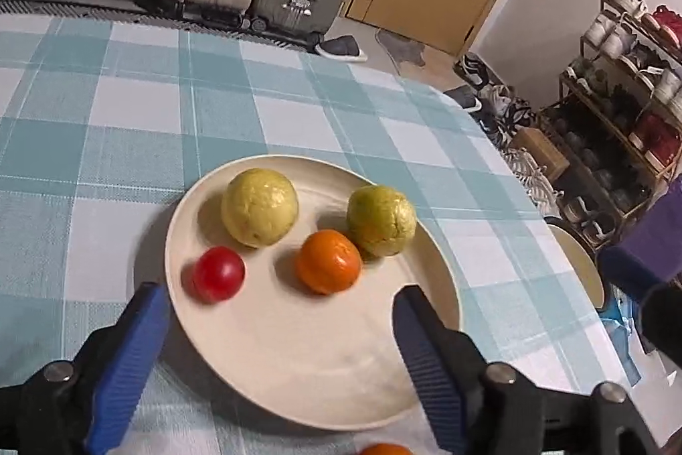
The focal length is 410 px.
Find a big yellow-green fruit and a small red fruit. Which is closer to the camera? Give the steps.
Big yellow-green fruit: at (259, 205), depth ≈ 30.1 cm
Small red fruit: at (218, 275), depth ≈ 27.3 cm
Comparison: 27.3 < 30.1
Answer: small red fruit
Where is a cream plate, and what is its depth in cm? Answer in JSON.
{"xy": [315, 359], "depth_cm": 28.0}
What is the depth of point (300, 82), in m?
0.563
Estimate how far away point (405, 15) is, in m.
2.629
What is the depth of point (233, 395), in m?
0.245
